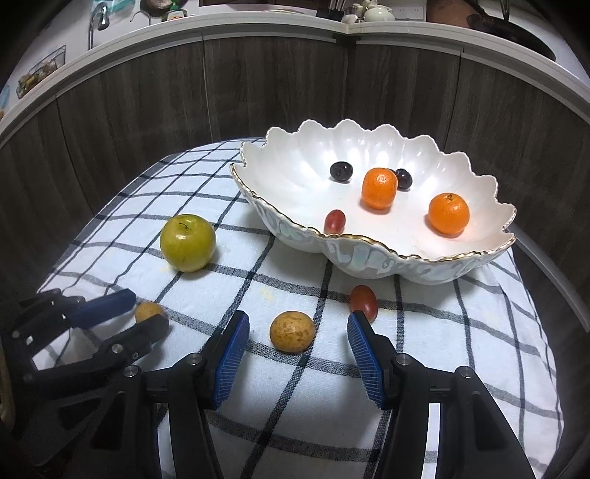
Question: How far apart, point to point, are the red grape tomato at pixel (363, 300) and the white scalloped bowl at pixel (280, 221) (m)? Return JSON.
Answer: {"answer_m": 0.08}

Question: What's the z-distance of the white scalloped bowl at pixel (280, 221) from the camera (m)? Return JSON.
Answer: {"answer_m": 0.13}

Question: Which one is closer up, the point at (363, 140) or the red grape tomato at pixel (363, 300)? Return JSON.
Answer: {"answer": "red grape tomato at pixel (363, 300)"}

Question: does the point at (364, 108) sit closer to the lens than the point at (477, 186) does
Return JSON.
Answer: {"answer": false}

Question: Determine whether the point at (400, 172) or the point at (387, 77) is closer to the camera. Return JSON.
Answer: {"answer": "point at (400, 172)"}

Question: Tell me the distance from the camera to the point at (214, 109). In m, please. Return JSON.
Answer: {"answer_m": 0.47}

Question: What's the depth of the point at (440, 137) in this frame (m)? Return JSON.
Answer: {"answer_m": 0.41}

